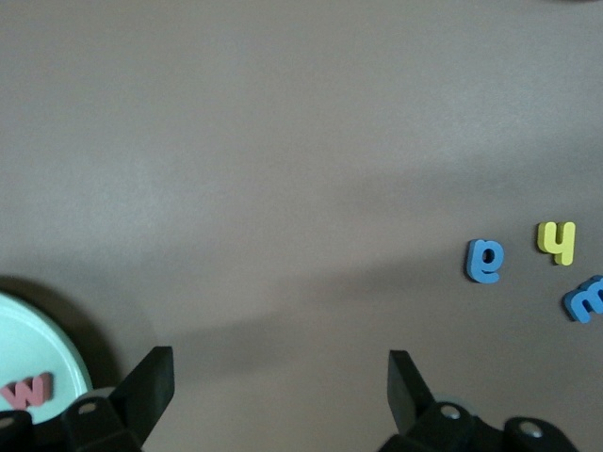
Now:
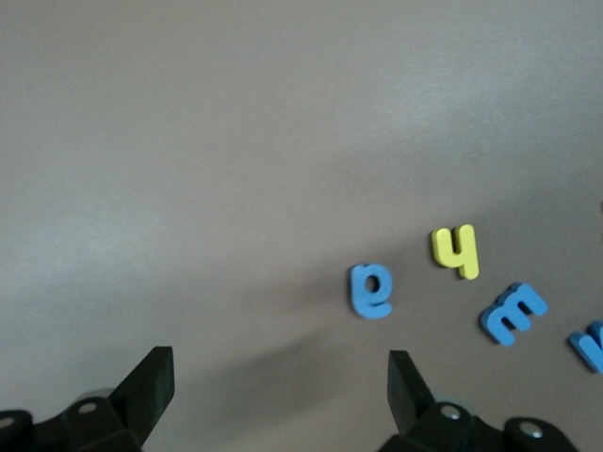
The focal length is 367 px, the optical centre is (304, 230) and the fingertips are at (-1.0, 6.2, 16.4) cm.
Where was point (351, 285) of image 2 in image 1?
[470, 254]
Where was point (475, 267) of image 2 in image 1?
[570, 257]
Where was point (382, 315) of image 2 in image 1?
[490, 282]
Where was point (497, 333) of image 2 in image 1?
[577, 312]
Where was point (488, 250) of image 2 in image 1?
[583, 245]
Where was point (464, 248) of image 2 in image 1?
[564, 240]
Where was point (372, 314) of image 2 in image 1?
[483, 279]
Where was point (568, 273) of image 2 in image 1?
out of view
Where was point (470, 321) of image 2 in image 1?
[556, 299]
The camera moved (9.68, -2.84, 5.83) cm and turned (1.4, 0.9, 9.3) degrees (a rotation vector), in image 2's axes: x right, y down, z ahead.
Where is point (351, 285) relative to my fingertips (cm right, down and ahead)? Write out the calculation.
Same point in image 1: (470, 254)
Lens distortion: small
With the camera's turn undone = (470, 254) rotated by (-1.4, -0.9, -9.3) degrees = (466, 236)
Parallax in x = 466 - 351 = 115 px
Pixels from centre = 466 - 304 = 162 px
Depth = (focal length * move right - pixels from centre * move ahead) / parallax = (367 * 9.68 - 162 * 5.83) / 115 = (3552.56 - 944.46) / 115 = 2608.1 / 115 = 22.7 cm
Right of the camera = (x - centre x) * depth / focal length = (351 - 304) * 22.7 / 367 = 2.9 cm
Down from the camera = (y - centre y) * depth / focal length = (285 - 230) * 22.7 / 367 = 3.4 cm
Offset = (right, down, depth) - fingertips = (2.9, 3.4, 22.7) - (-1.0, 6.2, 16.4) = (3.9, -2.8, 6.3) cm
Would closing now pinch that exact spot? no
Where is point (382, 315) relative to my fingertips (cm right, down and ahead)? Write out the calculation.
Same point in image 1: (490, 282)
Lens distortion: small
With the camera's turn undone = (490, 282) rotated by (-1.4, -0.9, -9.3) degrees = (490, 261)
Parallax in x = 490 - 382 = 108 px
Pixels from centre = 490 - 304 = 186 px
Depth = (focal length * move right - pixels from centre * move ahead) / parallax = (367 * 9.68 - 186 * 5.83) / 108 = (3552.56 - 1084.38) / 108 = 2468.18 / 108 = 22.9 cm
Right of the camera = (x - centre x) * depth / focal length = (382 - 304) * 22.9 / 367 = 4.9 cm
Down from the camera = (y - centre y) * depth / focal length = (315 - 230) * 22.9 / 367 = 5.3 cm
Offset = (right, down, depth) - fingertips = (4.9, 5.3, 22.9) - (-1.0, 6.2, 16.4) = (5.9, -0.9, 6.5) cm
Would closing now pinch that exact spot? no
